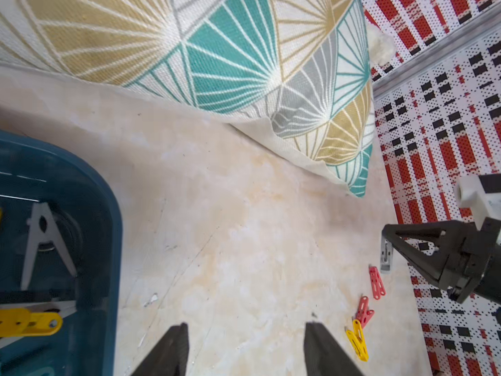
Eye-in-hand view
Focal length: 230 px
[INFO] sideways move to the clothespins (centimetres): left: 13.0
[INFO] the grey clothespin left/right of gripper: right
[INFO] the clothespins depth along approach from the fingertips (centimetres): 2.8
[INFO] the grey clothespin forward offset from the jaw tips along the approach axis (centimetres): 19.0
